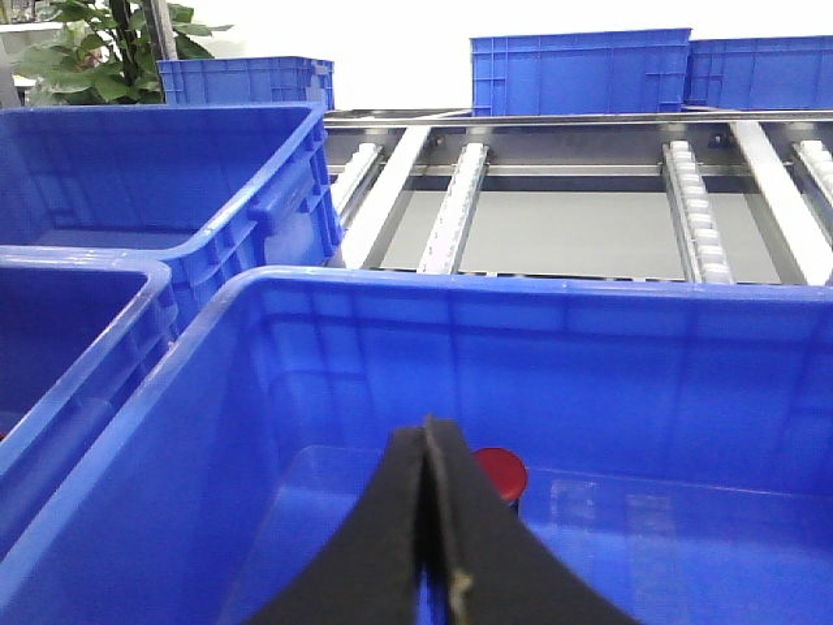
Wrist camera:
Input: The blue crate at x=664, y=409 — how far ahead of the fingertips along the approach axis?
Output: 26 centimeters.
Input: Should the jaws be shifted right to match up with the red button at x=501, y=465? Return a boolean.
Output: True
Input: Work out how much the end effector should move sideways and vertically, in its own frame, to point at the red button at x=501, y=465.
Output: 5 centimeters right, 16 centimeters down.
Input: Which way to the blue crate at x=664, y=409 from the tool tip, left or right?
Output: Right.
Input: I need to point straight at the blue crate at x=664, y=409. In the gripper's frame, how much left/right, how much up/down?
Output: 16 centimeters right, 14 centimeters down.
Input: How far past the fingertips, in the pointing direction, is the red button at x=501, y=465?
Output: 22 centimeters.
